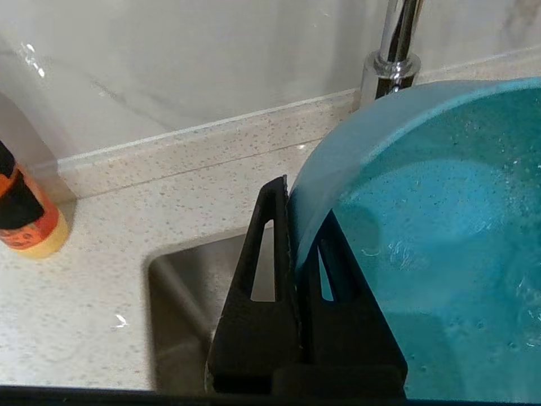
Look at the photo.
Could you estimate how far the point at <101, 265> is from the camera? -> approx. 33.2 centimetres
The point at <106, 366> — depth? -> approx. 28.0 centimetres
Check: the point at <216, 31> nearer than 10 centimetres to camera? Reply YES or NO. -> NO
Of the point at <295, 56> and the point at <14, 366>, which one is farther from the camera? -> the point at <295, 56>
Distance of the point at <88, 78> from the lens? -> approx. 31.2 centimetres
